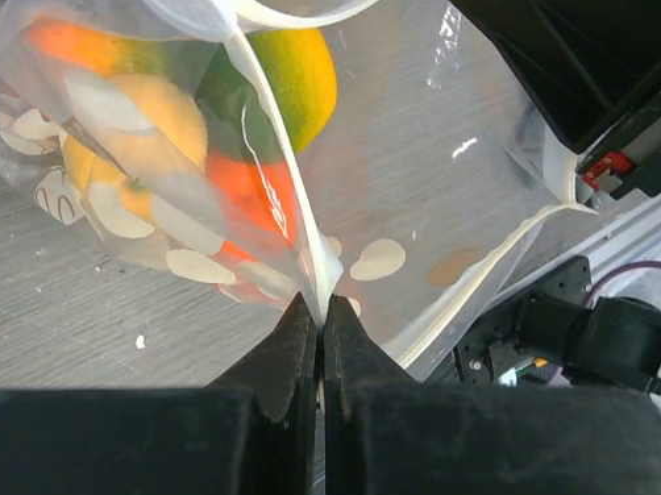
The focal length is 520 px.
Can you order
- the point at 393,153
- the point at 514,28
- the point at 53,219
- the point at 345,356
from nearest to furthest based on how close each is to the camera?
the point at 345,356, the point at 514,28, the point at 53,219, the point at 393,153

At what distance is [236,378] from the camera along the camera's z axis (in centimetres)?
8.4

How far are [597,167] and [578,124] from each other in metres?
0.019

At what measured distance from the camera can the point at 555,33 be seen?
167mm

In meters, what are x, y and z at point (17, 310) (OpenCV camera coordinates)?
(-0.186, 0.037, 0.303)

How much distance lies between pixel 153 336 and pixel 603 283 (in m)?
0.496

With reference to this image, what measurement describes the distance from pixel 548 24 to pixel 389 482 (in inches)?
6.87

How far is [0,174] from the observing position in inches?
11.24

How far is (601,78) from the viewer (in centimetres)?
16.2

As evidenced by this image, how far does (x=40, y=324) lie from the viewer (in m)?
0.310

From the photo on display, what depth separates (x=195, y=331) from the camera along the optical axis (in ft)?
1.186

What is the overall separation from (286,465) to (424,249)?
40.6 cm

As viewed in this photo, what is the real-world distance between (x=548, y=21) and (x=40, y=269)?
0.294 m

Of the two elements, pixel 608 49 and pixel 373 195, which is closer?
pixel 608 49

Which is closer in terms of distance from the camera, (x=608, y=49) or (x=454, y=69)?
(x=608, y=49)

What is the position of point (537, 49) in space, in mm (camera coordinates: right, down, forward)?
(72, -69, 179)

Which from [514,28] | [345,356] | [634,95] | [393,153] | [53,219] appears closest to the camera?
[345,356]

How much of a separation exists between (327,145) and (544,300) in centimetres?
27.7

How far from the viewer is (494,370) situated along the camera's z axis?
0.516 metres

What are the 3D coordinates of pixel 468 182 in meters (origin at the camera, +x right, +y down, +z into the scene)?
(0.122, -0.058, 0.458)

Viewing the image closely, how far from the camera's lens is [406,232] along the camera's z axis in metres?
0.437

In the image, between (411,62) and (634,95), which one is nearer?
(634,95)

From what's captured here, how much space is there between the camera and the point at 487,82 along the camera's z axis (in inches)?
17.81
